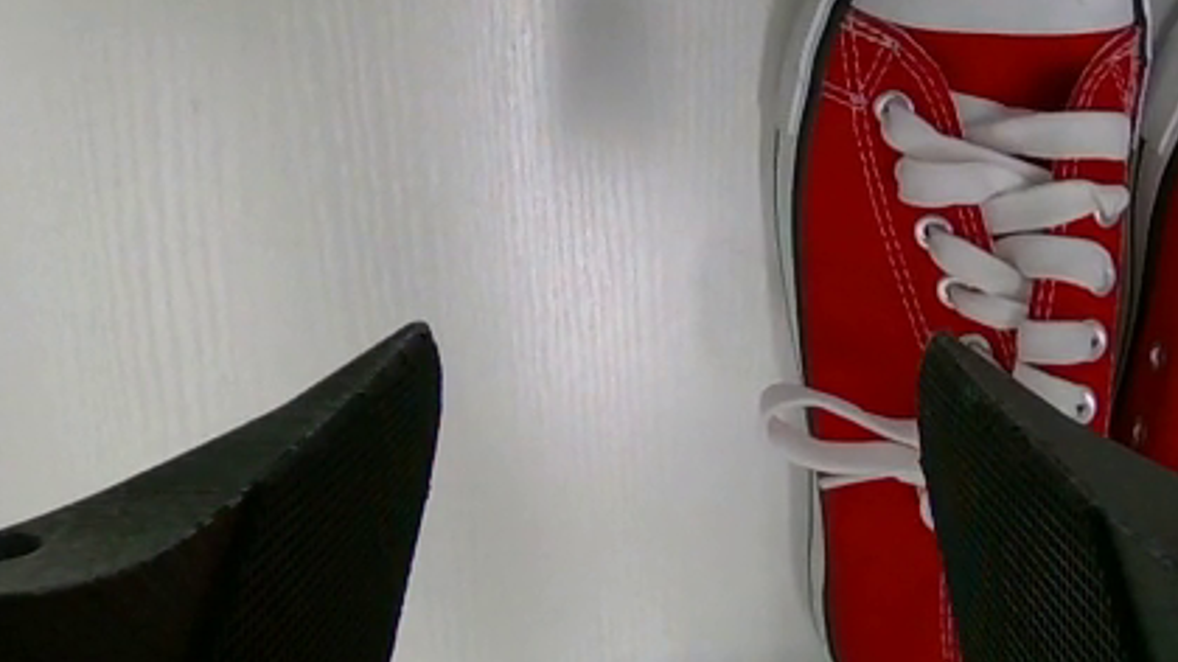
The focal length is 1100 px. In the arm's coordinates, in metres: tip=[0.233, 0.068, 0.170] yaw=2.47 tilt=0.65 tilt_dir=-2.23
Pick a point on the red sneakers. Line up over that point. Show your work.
Red sneakers: at (985, 200)
Where the gripper would land: (689, 146)
Gap right in the image: about 0.071 m
Gap up in the image: about -0.005 m
Image right, in the arm's axes = (cos(yaw), sin(yaw)) = (cos(2.47), sin(2.47)) = (-0.783, 0.622)
Image up, in the arm's axes = (-sin(yaw), cos(yaw)) = (-0.622, -0.783)
Move = gap right * image right + gap up * image up = 0.071 * (-0.783, 0.622) + (-0.005) * (-0.622, -0.783) = (-0.052, 0.048) m
New position = tip + move = (0.233, 0.068) + (-0.052, 0.048) = (0.181, 0.116) m
Distance to move = sqrt((-0.052)^2 + 0.048^2) = 0.071 m
Lined up before moving (within 0.02 m)? 0.071 >= 0.02, so no
